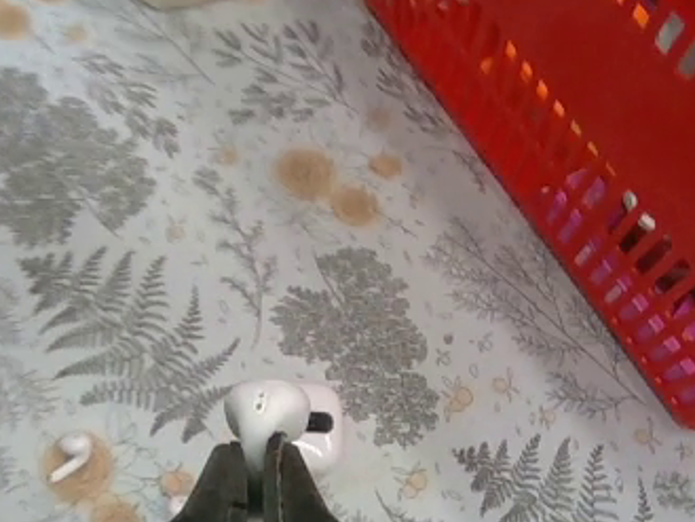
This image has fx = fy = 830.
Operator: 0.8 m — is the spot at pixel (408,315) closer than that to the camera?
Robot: yes
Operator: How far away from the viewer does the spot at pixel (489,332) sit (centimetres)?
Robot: 51.9 cm
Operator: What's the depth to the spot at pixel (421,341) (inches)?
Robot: 20.1 in
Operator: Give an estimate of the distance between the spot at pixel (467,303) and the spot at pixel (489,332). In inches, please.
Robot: 0.9 in
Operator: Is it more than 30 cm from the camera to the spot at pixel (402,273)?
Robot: yes
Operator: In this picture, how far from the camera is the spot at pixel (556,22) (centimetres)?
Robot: 43.6 cm
